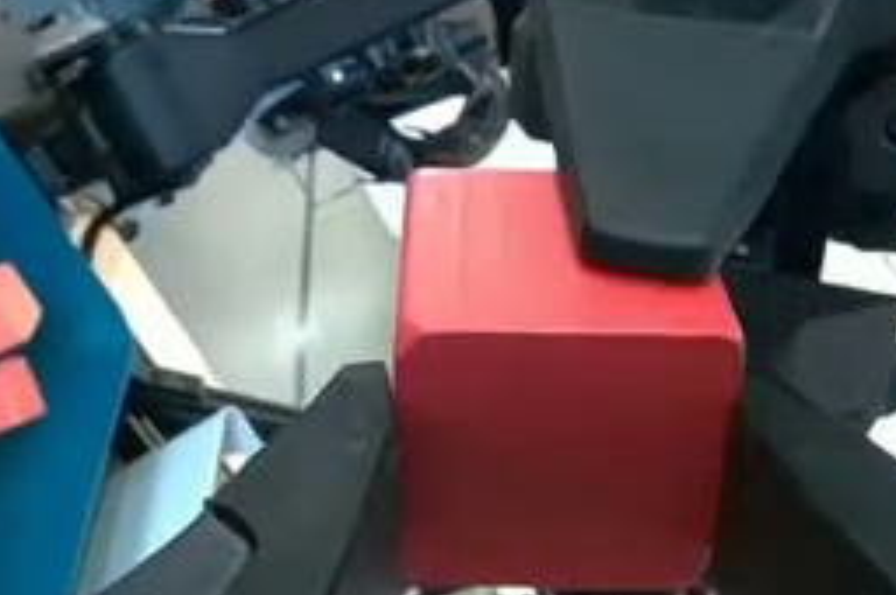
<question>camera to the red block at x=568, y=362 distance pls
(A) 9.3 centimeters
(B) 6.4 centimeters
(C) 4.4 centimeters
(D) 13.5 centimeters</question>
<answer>(A)</answer>
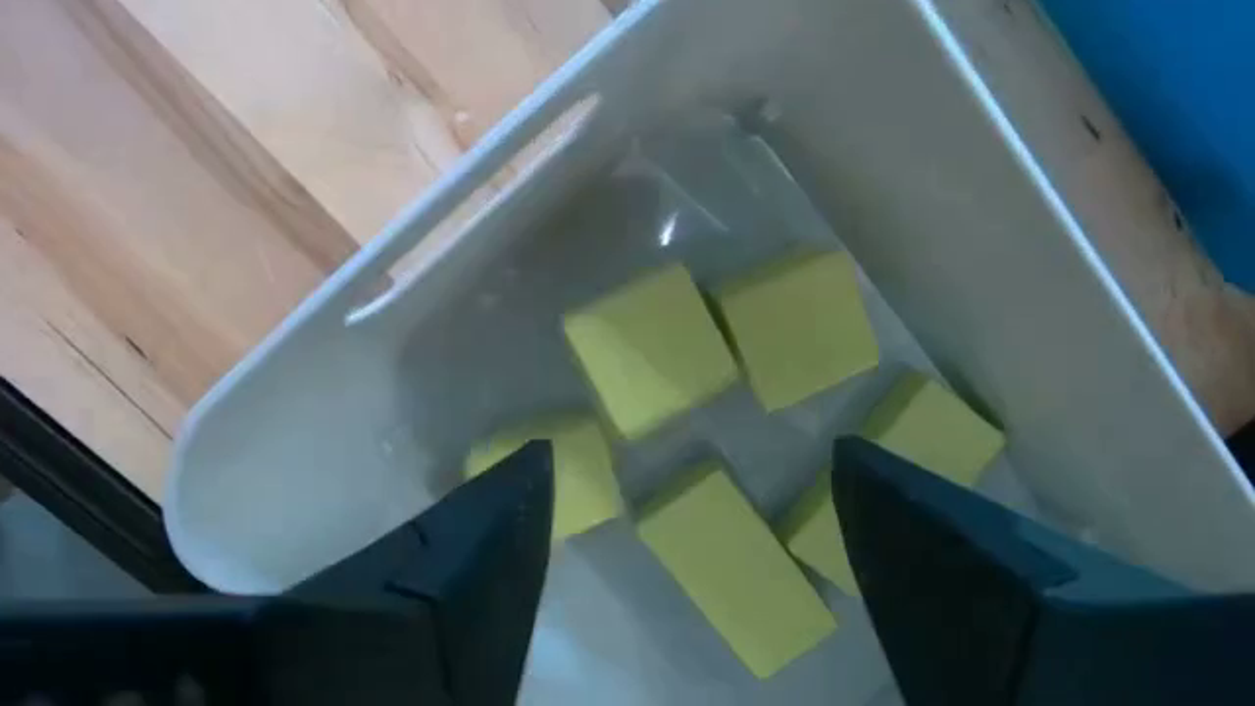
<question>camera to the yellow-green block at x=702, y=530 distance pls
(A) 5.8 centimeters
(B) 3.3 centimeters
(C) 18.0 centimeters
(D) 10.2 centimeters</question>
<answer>(C)</answer>
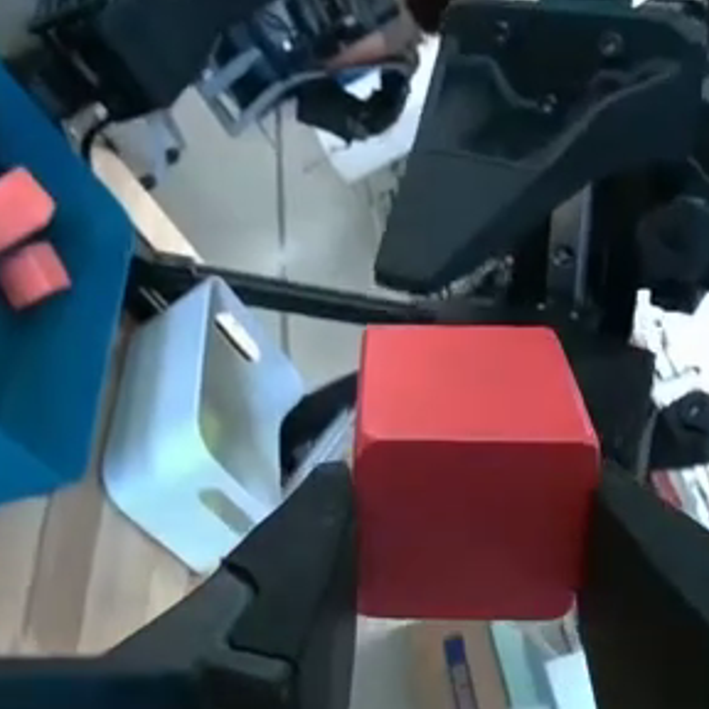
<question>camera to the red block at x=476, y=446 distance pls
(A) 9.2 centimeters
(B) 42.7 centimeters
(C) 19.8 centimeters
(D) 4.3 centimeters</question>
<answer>(A)</answer>
